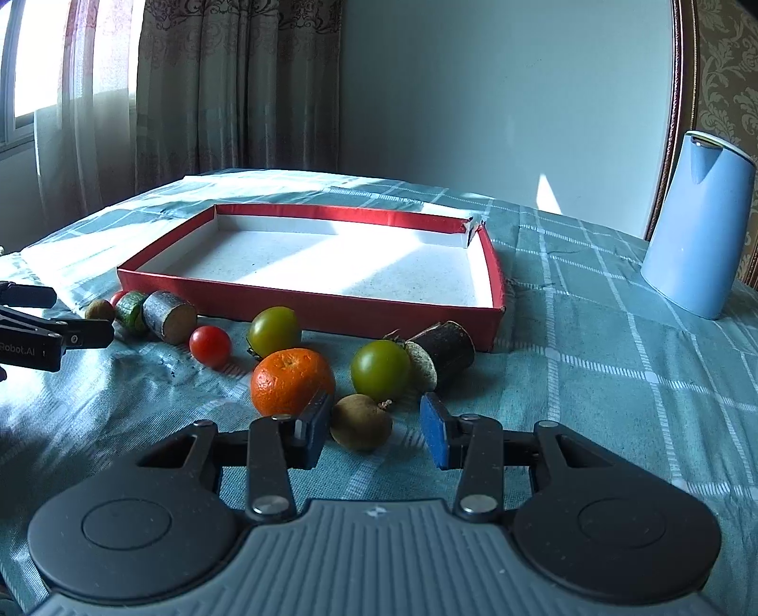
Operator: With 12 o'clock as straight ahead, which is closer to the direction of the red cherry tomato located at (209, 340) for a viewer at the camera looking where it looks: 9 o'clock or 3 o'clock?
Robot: 9 o'clock
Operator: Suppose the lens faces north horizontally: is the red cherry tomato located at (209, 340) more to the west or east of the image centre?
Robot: West
